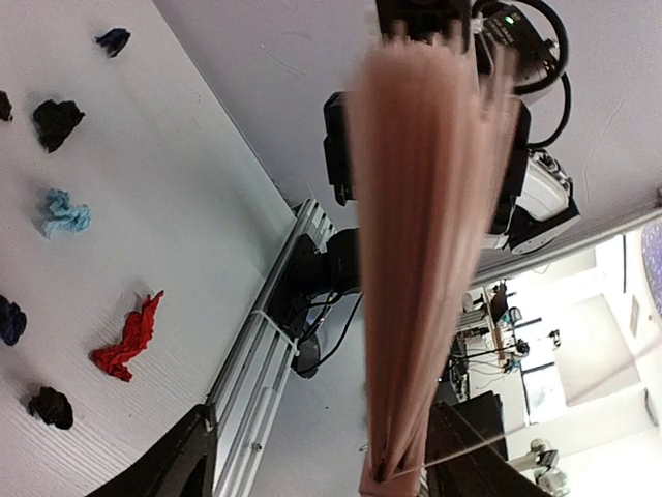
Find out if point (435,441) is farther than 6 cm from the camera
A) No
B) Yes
B) Yes

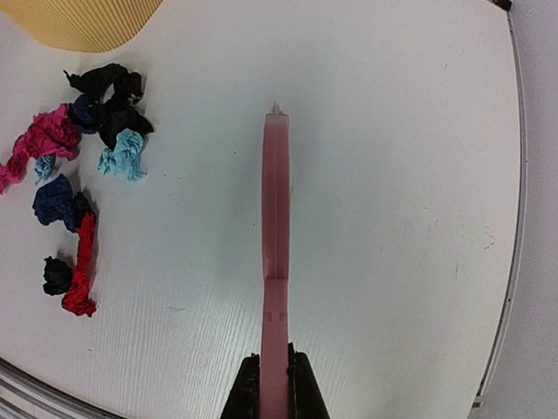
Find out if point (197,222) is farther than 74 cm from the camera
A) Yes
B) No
B) No

